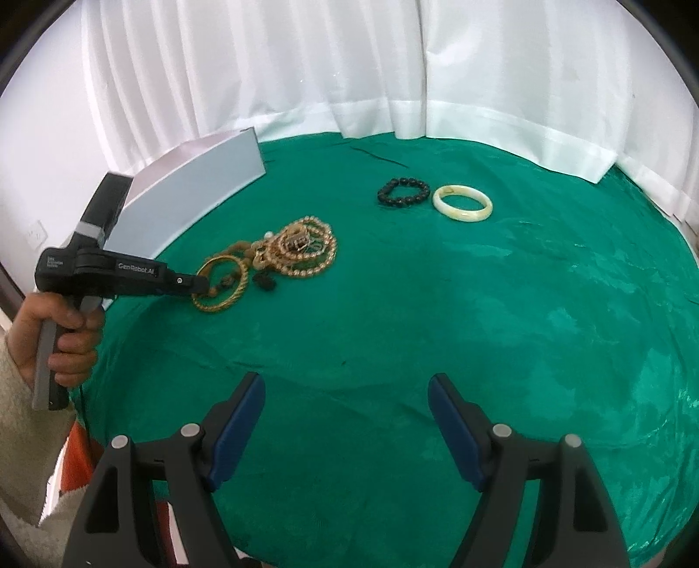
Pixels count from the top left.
- The surface at [387, 136] is less than 100 cm from camera, true?
- yes
- The surface at [507, 192] is less than 20 cm from camera, true?
- no
- The surface at [359, 251] is less than 70 cm from camera, true?
- yes
- The surface at [360, 251] is less than 10 cm from camera, true?
- no
